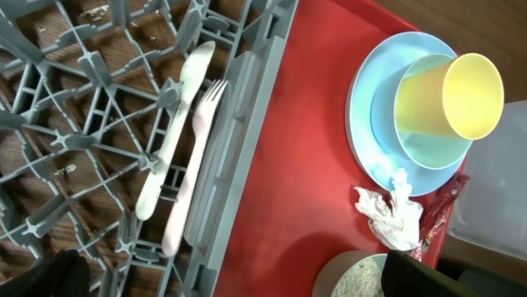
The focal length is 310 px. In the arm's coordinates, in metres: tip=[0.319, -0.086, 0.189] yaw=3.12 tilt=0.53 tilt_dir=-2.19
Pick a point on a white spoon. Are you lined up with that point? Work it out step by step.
White spoon: at (176, 128)
Going straight down, the gripper lands at: (169, 190)
Offset right in the image: about 0.004 m
Offset up in the image: about 0.053 m
Image right, in the arm's axes = (cos(yaw), sin(yaw)) = (cos(3.12), sin(3.12)) = (-1.000, 0.022)
Image up, in the arm's axes = (-sin(yaw), cos(yaw)) = (-0.022, -1.000)
Move = offset right * image right + offset up * image up = 0.004 * (-1.000, 0.022) + 0.053 * (-0.022, -1.000) = (-0.005, -0.053) m
Goal = tip + move = (0.319, -0.086) + (-0.005, -0.053) = (0.314, -0.139) m
Length of the move = sqrt((-0.005)^2 + (-0.053)^2) = 0.053 m
Lined up (within 0.02 m)? 0.053 >= 0.02, so no
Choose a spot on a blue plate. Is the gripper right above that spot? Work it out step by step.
Blue plate: at (365, 103)
Going straight down, the gripper lands at: (169, 190)
Offset right in the image: about 0.213 m
Offset up in the image: about 0.087 m
Image right, in the arm's axes = (cos(yaw), sin(yaw)) = (cos(3.12), sin(3.12)) = (-1.000, 0.022)
Image up, in the arm's axes = (-sin(yaw), cos(yaw)) = (-0.022, -1.000)
Move = offset right * image right + offset up * image up = 0.213 * (-1.000, 0.022) + 0.087 * (-0.022, -1.000) = (-0.215, -0.082) m
Goal = tip + move = (0.319, -0.086) + (-0.215, -0.082) = (0.104, -0.168) m
Length of the move = sqrt((-0.215)^2 + (-0.082)^2) = 0.230 m
Lined up (within 0.02 m)? 0.230 >= 0.02, so no
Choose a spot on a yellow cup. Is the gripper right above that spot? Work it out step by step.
Yellow cup: at (452, 95)
Going straight down, the gripper lands at: (169, 190)
Offset right in the image: about 0.244 m
Offset up in the image: about 0.086 m
Image right, in the arm's axes = (cos(yaw), sin(yaw)) = (cos(3.12), sin(3.12)) = (-1.000, 0.022)
Image up, in the arm's axes = (-sin(yaw), cos(yaw)) = (-0.022, -1.000)
Move = offset right * image right + offset up * image up = 0.244 * (-1.000, 0.022) + 0.086 * (-0.022, -1.000) = (-0.246, -0.081) m
Goal = tip + move = (0.319, -0.086) + (-0.246, -0.081) = (0.073, -0.167) m
Length of the move = sqrt((-0.246)^2 + (-0.081)^2) = 0.259 m
Lined up (within 0.02 m)? 0.259 >= 0.02, so no
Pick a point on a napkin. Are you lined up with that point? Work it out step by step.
Napkin: at (391, 218)
Going straight down, the gripper lands at: (169, 190)
Offset right in the image: about 0.238 m
Offset up in the image: about -0.039 m
Image right, in the arm's axes = (cos(yaw), sin(yaw)) = (cos(3.12), sin(3.12)) = (-1.000, 0.022)
Image up, in the arm's axes = (-sin(yaw), cos(yaw)) = (-0.022, -1.000)
Move = offset right * image right + offset up * image up = 0.238 * (-1.000, 0.022) + (-0.039) * (-0.022, -1.000) = (-0.237, 0.044) m
Goal = tip + move = (0.319, -0.086) + (-0.237, 0.044) = (0.082, -0.042) m
Length of the move = sqrt((-0.237)^2 + 0.044^2) = 0.241 m
Lined up (within 0.02 m)? 0.241 >= 0.02, so no
